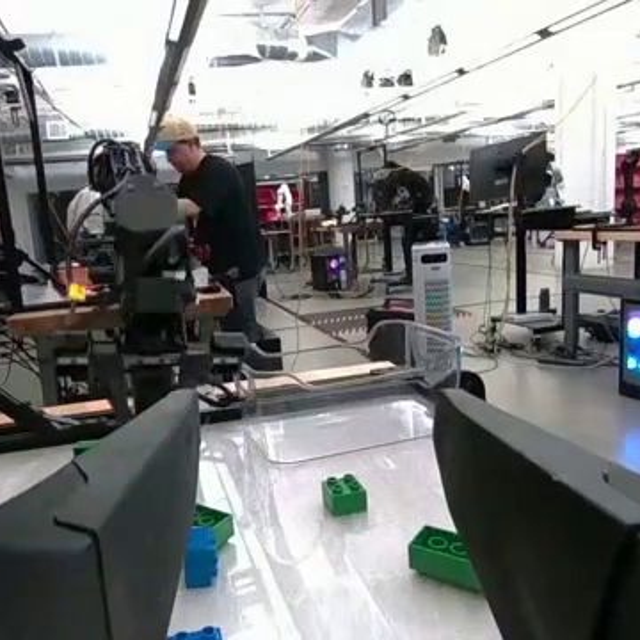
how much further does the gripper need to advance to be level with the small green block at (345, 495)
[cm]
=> 33.1 cm.
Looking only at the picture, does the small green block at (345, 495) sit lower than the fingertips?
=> Yes.
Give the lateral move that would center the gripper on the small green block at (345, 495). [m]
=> Right: 0.068 m.
